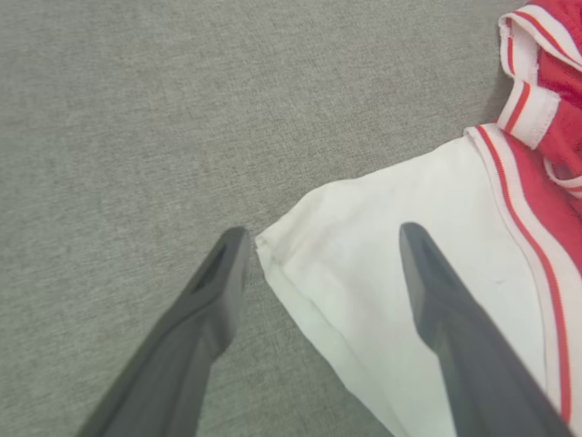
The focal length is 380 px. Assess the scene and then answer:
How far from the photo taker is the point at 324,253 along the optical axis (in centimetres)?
16.3

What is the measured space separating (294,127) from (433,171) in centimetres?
7.3

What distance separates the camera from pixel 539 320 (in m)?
0.138

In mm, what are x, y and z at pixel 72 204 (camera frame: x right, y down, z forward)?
(-93, -6, 175)

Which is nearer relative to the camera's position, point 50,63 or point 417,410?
point 417,410

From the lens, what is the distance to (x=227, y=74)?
203mm

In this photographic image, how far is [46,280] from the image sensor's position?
0.163 m

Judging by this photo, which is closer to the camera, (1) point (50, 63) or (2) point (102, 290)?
(2) point (102, 290)

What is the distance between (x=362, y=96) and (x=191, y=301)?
0.505 feet

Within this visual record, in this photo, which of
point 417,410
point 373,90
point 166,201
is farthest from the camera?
point 373,90

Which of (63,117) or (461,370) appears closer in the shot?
(461,370)

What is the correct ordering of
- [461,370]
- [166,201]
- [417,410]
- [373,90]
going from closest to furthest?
[461,370] < [417,410] < [166,201] < [373,90]

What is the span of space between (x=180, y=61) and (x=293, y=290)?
0.445 feet

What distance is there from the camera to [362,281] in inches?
6.34

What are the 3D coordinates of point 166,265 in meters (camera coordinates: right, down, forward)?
(-0.051, 0.019, 0.165)

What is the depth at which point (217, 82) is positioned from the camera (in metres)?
0.201

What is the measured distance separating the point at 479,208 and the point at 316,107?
0.096 metres

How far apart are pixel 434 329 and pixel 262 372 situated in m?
0.093

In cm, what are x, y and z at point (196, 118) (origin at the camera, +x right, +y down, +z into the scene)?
(-4.5, -4.9, 19.2)

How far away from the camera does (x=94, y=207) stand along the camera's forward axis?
0.572 ft

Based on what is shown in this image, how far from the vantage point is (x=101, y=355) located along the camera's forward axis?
153 mm

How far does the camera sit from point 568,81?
181 millimetres

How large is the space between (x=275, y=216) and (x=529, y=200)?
0.119m
